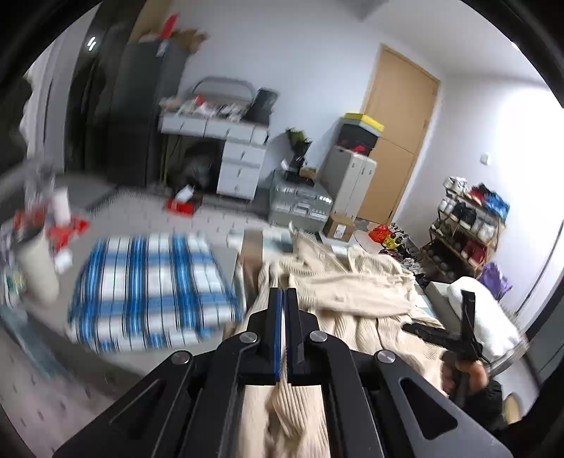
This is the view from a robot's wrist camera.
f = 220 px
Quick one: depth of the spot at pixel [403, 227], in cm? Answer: About 209.2 cm
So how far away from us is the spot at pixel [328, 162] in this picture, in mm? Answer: About 1811 mm
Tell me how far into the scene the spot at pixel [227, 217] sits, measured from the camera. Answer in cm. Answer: About 147.6 cm
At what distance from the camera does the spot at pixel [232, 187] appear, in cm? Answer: About 154.9 cm
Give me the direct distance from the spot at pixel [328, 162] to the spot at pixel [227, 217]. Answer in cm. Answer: About 101.0 cm
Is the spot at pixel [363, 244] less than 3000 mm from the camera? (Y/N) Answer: Y
